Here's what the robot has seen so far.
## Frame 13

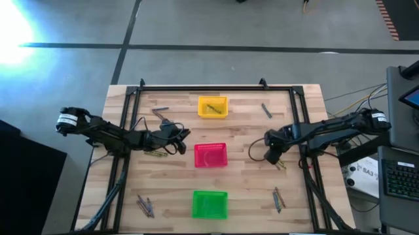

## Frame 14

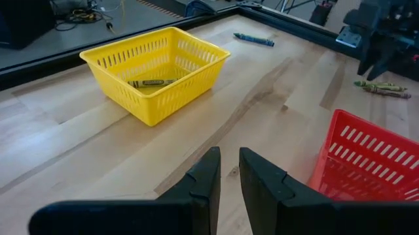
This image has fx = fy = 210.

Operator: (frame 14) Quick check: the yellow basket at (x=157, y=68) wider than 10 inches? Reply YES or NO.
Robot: NO
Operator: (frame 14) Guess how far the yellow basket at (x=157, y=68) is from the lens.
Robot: 12.9 inches from the camera.
